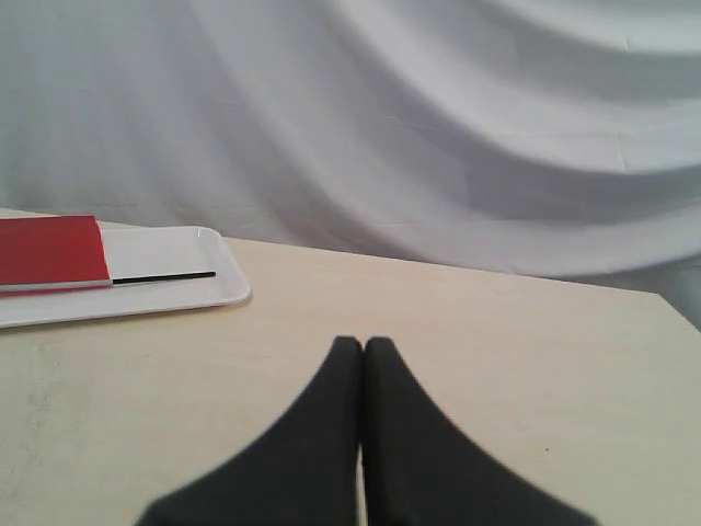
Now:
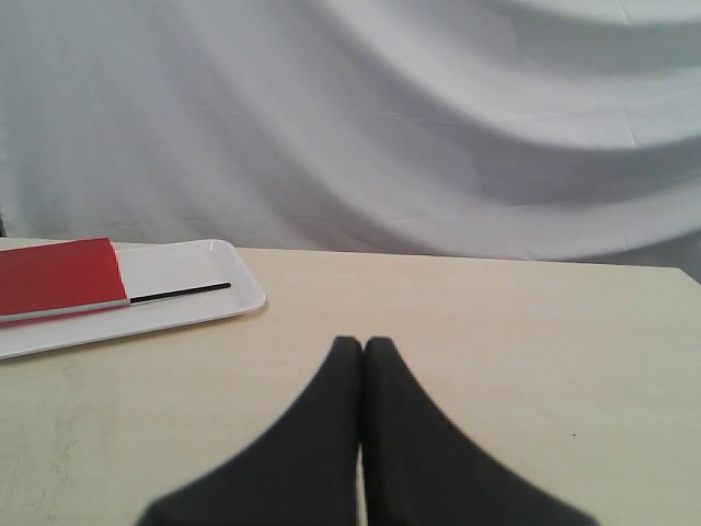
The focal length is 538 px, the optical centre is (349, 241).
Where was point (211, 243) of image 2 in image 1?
[199, 230]
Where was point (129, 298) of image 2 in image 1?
[112, 279]
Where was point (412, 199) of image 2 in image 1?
[402, 205]
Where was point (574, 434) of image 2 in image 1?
[549, 449]
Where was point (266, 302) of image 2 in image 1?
[250, 294]
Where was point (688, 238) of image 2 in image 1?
[667, 265]
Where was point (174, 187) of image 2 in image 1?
[163, 172]
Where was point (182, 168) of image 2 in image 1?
[173, 153]
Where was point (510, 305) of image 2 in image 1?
[494, 316]
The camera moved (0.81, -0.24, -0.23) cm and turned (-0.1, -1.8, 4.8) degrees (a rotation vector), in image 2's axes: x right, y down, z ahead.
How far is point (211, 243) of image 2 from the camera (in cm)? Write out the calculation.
Same point in image 1: (199, 230)
Lens distortion: small
With the camera's turn undone = (199, 230) rotated by (0.1, 1.8, -4.8) degrees = (217, 241)
Parallax in x = 217 - 211 = 6 px, too small to triangulate
Depth ≈ 70.4 cm
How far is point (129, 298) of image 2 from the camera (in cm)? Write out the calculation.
Same point in image 1: (112, 279)
Lens distortion: small
With the camera's turn undone = (112, 279) rotated by (0.1, 1.8, -4.8) degrees = (136, 296)
Parallax in x = 136 - 129 = 7 px, too small to triangulate
Depth ≈ 57.5 cm
